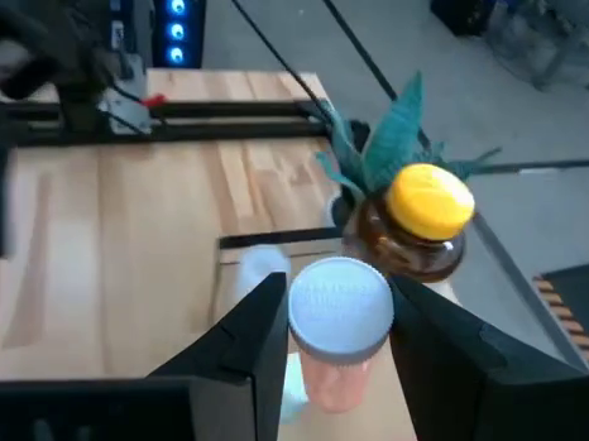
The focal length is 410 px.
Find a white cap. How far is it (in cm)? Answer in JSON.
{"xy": [340, 295], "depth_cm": 10.2}
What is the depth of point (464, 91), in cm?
277.2
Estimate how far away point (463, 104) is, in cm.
265.4
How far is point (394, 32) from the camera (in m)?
3.14
